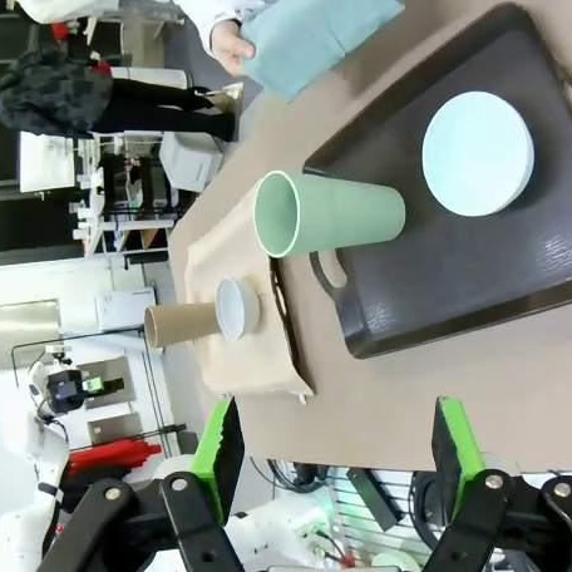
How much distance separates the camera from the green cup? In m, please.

0.420

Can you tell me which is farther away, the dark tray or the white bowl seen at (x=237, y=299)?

white bowl

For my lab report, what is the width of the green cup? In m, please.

0.070

